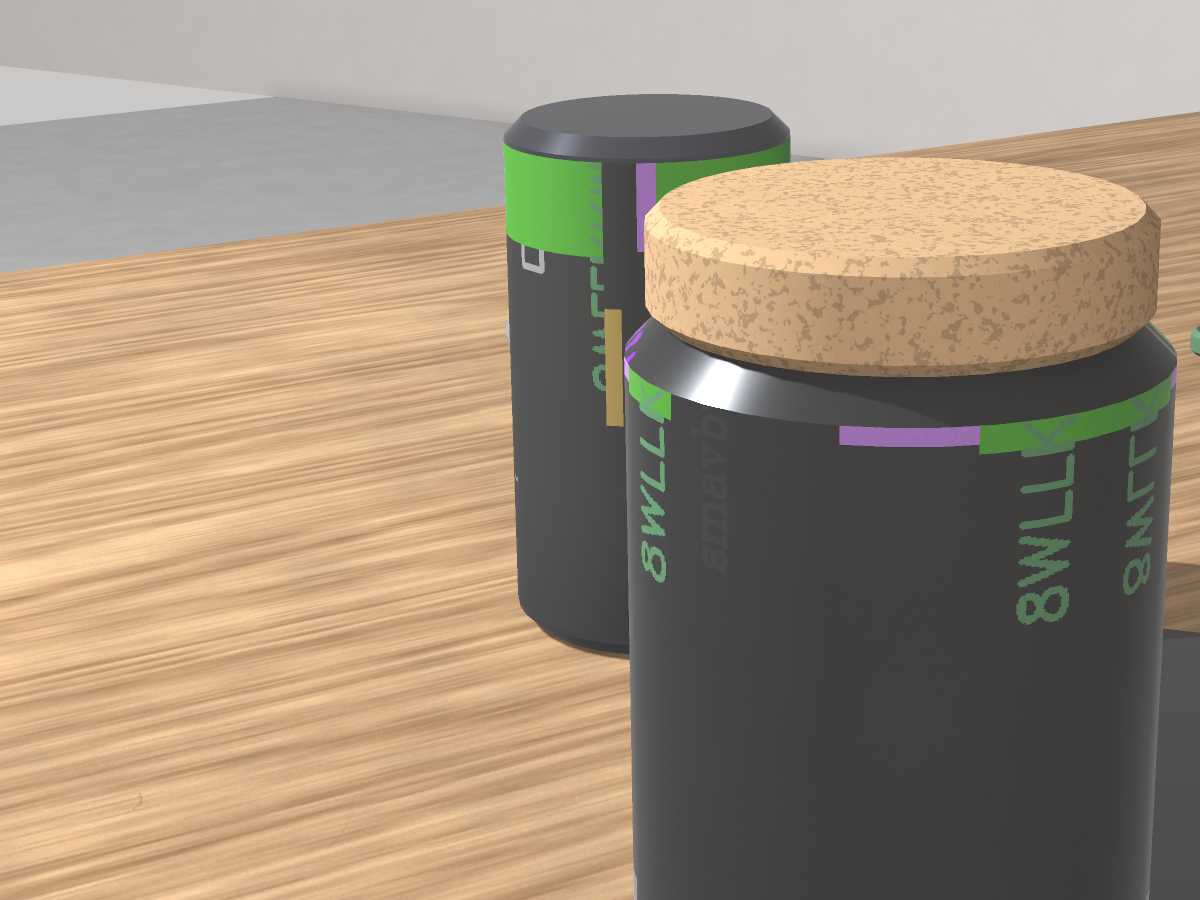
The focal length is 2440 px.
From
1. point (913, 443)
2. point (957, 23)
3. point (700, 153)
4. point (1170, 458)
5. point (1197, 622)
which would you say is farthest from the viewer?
point (957, 23)

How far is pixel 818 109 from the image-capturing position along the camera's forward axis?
434.5cm

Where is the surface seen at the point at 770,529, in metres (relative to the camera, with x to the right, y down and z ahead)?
(0.021, 0.010, 0.305)

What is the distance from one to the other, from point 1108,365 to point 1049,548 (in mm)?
25

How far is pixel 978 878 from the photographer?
1.031 ft

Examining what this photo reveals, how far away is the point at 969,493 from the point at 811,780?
0.04 metres

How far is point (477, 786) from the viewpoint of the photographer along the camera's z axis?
50.4cm

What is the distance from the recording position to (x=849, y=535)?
0.30 metres

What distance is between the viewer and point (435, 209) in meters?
4.01

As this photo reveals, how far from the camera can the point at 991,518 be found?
0.982ft

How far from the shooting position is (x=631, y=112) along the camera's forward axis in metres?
0.56

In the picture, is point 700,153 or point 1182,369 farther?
point 1182,369

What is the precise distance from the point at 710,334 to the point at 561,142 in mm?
238

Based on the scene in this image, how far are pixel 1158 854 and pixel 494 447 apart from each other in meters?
0.32

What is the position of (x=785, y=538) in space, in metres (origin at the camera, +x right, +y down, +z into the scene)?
(0.023, 0.011, 0.304)

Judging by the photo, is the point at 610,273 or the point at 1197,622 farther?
the point at 1197,622

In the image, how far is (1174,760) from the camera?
490 millimetres
